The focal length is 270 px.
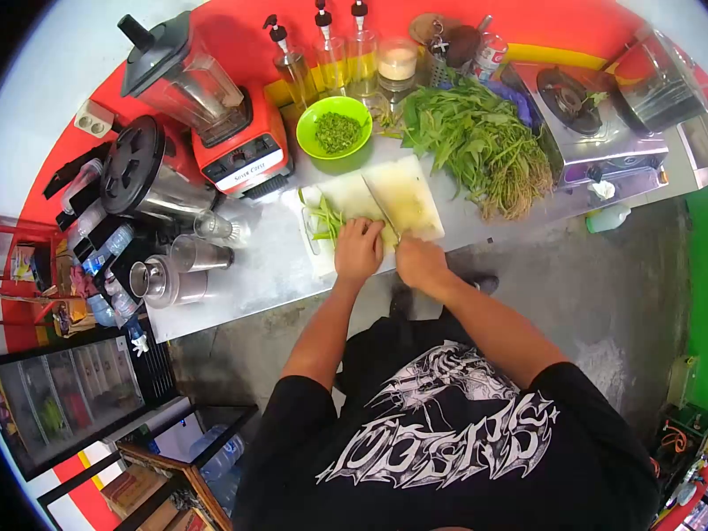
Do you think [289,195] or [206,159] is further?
[289,195]

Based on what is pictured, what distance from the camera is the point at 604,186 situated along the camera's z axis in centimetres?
51.8

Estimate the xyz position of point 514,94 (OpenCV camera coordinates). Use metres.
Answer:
(0.393, -0.440, 0.494)

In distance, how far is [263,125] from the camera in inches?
18.31

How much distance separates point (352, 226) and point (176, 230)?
17.28 inches

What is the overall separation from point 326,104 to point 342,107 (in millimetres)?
47

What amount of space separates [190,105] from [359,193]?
0.42 metres

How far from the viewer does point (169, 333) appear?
2.182 ft

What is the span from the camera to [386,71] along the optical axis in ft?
1.70

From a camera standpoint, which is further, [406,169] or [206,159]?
[406,169]

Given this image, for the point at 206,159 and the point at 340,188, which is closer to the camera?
the point at 206,159

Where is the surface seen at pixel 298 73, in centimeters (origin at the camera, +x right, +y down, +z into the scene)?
(-12.6, -40.4, 46.2)

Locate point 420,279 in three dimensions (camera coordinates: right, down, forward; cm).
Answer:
(11.2, 2.4, 45.0)

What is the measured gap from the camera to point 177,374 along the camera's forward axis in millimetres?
1426

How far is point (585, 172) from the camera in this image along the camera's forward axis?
1.540 ft

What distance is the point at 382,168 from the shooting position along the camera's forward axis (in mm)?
595

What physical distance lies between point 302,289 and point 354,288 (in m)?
0.14

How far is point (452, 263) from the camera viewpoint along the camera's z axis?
137.3cm

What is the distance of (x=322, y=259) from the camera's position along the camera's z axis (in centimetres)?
61.6

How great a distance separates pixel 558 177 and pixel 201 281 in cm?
91.2

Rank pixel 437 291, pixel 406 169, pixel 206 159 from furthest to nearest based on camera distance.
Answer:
pixel 406 169, pixel 206 159, pixel 437 291

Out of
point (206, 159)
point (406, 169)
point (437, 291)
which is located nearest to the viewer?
point (437, 291)

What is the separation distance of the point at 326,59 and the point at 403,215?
1.312 feet
